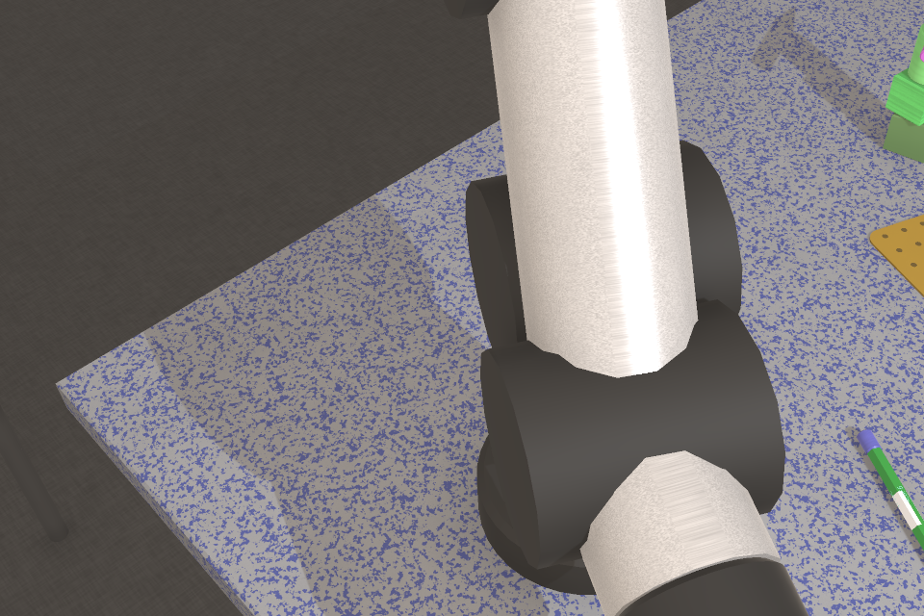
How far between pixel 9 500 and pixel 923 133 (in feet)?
4.514

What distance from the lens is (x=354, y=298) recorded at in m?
0.732

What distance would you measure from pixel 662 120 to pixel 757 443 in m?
0.122

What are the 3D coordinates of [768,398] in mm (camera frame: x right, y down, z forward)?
(111, 33, 403)

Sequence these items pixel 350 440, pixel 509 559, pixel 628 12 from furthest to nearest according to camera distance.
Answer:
pixel 350 440
pixel 509 559
pixel 628 12

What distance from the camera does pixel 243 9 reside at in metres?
2.575

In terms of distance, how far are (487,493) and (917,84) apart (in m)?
0.436

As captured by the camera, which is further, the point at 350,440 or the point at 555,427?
the point at 350,440

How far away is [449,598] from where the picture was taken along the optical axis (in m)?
0.576

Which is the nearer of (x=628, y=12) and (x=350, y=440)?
(x=628, y=12)

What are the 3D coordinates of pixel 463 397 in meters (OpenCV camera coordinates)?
(0.001, 0.054, 0.670)

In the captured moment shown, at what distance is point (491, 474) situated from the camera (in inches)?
23.10

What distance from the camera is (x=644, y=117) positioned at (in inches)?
15.67

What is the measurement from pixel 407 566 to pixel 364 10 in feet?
6.993

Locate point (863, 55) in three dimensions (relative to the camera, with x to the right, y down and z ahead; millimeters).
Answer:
(326, -205, 898)

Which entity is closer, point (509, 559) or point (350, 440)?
point (509, 559)

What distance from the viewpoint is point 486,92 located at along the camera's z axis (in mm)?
2300

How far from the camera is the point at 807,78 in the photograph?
88.0 cm

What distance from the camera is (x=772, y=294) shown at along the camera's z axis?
71.7cm

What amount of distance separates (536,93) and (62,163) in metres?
1.991

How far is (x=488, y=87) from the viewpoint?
231.4 centimetres

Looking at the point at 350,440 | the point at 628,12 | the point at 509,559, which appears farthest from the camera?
the point at 350,440

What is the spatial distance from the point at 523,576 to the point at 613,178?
0.261m
